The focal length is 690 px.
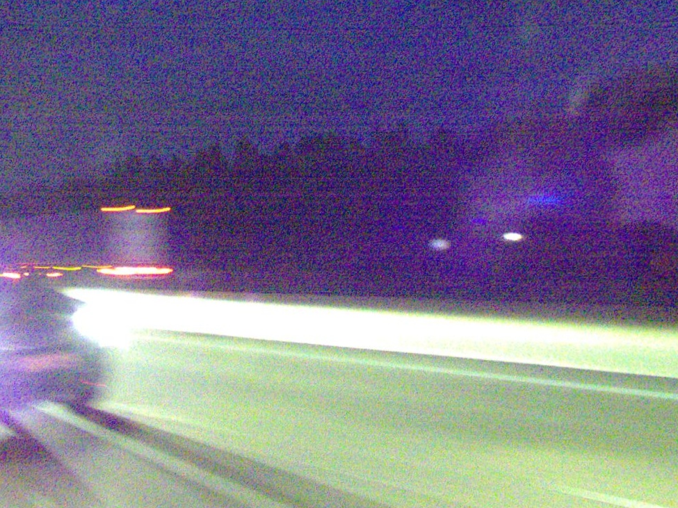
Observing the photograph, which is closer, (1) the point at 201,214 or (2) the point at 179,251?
(2) the point at 179,251

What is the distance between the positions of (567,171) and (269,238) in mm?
18821

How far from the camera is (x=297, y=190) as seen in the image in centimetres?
4542

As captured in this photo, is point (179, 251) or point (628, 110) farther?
point (628, 110)

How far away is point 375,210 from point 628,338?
33263 mm

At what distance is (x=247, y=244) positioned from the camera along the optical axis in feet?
160

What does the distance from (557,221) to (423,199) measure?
23.7ft

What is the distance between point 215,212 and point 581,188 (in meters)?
25.7

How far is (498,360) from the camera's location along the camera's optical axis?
972 cm

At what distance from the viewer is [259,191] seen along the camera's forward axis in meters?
53.3

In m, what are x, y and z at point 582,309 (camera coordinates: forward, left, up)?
(9.34, -3.18, -0.71)

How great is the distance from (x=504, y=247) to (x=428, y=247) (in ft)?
15.0

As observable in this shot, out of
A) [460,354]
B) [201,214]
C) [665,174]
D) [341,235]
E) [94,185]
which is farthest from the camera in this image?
[94,185]

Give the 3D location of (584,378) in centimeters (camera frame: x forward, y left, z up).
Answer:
(843, -289, -144)

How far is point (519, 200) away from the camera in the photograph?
3981cm

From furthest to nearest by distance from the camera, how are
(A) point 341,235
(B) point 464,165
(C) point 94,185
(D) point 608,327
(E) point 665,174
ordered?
1. (C) point 94,185
2. (B) point 464,165
3. (A) point 341,235
4. (E) point 665,174
5. (D) point 608,327

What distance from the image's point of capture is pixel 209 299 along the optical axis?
541 inches

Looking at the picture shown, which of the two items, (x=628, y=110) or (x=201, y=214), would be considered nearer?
(x=628, y=110)

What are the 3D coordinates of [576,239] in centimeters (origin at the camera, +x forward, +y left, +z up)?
(3582, -1190, 72)

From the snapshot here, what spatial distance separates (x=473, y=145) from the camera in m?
47.2

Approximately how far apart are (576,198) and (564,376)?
1158 inches

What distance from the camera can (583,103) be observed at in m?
43.9

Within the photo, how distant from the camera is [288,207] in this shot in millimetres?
44761
